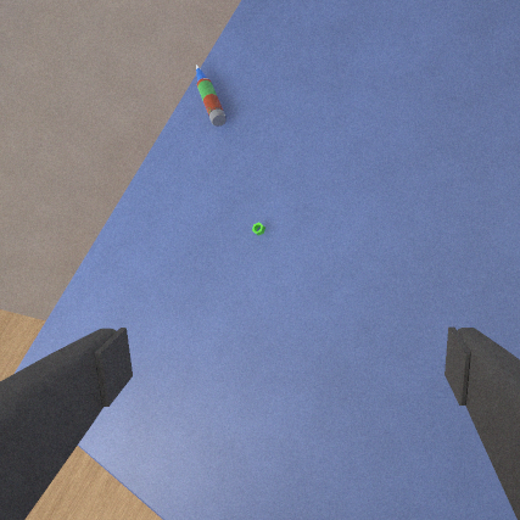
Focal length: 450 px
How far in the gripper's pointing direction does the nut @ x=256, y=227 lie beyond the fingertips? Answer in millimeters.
Estimated 278 mm.
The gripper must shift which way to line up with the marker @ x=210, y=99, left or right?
Left, I think.
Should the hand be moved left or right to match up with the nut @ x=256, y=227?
The answer is left.
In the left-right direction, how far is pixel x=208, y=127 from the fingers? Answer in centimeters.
11.0 cm to the left, approximately.
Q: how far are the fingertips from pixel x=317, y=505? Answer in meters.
It's 0.228 m.
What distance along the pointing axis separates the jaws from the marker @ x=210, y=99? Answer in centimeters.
It's 37.2 cm.
